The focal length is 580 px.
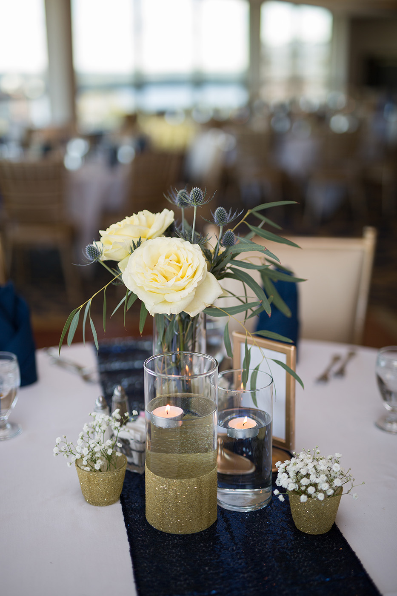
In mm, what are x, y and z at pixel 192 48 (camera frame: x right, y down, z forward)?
(-111, -4665, 10766)

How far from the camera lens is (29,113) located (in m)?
9.30

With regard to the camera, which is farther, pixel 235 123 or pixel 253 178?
pixel 235 123

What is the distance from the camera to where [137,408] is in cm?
115

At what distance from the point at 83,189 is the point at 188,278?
11.1 feet

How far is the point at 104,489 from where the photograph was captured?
33.2 inches

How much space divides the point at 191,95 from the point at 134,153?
691 cm

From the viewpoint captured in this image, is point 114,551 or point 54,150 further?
point 54,150

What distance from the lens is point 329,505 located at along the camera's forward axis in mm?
771

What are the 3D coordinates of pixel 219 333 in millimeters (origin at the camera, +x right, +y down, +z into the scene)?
(46, 80, 1281)

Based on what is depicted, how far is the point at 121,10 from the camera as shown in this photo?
393 inches

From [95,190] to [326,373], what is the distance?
2.91 metres

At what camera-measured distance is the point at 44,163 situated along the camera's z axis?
11.5 ft

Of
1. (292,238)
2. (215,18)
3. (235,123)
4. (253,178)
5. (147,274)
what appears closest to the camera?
(147,274)

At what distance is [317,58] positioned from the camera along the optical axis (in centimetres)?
1218

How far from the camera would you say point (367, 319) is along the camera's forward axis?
354cm

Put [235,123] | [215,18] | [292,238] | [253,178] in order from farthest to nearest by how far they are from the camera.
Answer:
[215,18] → [235,123] → [253,178] → [292,238]

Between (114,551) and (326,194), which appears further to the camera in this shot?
(326,194)

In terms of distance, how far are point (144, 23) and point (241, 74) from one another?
211 centimetres

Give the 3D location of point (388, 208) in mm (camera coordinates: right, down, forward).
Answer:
(2121, -1001, 6438)

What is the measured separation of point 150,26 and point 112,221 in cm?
757

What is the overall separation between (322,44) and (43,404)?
12680 millimetres

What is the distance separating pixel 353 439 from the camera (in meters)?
1.04
